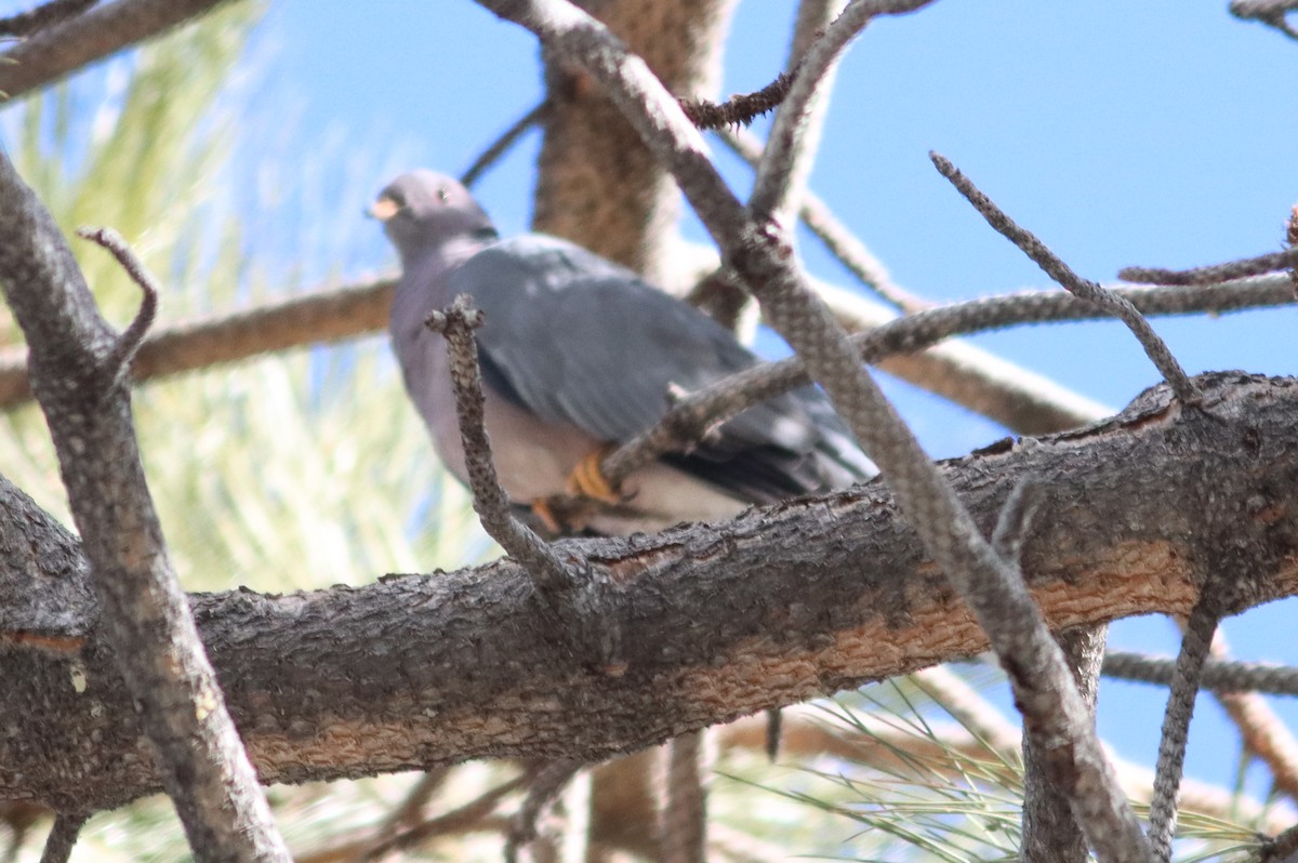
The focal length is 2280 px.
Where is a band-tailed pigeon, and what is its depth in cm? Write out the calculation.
Location: (588, 369)
Endpoints: (374, 213), (845, 486)
Apparent size = √((845 - 374)² + (486 - 213)²) = 544 px
Actual size ≈ 28.0 cm
Distance = focal length × actual size / apparent size = 2280 × 28.0 / 544 = 117.4 cm
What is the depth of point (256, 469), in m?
1.254
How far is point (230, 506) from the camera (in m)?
1.223
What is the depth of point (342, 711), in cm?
73.2
